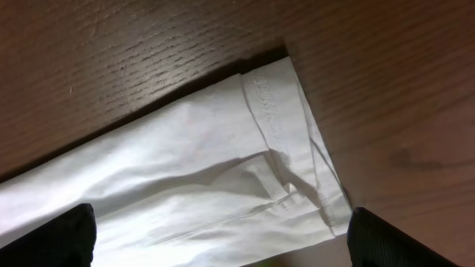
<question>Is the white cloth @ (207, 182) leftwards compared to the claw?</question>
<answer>yes</answer>
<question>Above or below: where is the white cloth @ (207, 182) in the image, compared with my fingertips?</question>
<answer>above</answer>
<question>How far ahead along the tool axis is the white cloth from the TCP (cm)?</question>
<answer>9.5 centimetres</answer>
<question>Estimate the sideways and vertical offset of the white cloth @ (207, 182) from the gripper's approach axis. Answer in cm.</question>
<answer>left: 1.0 centimetres; down: 5.1 centimetres</answer>
